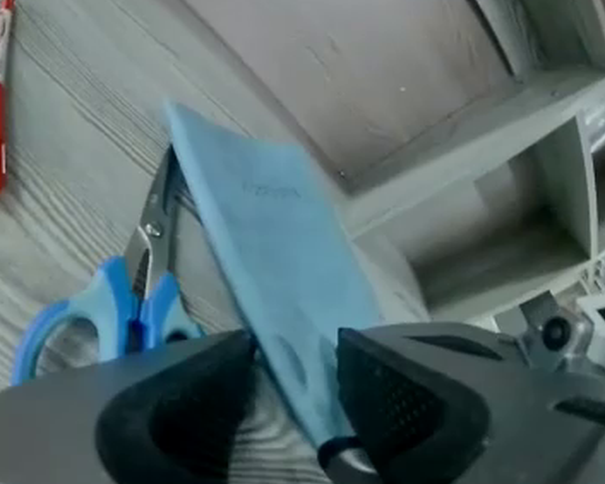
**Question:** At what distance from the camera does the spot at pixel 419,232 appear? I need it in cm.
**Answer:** I'd say 42.7 cm.

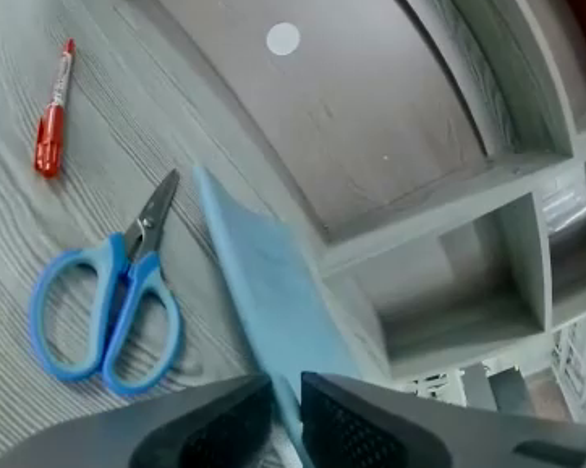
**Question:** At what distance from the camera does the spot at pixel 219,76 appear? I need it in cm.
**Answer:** I'd say 34.0 cm.

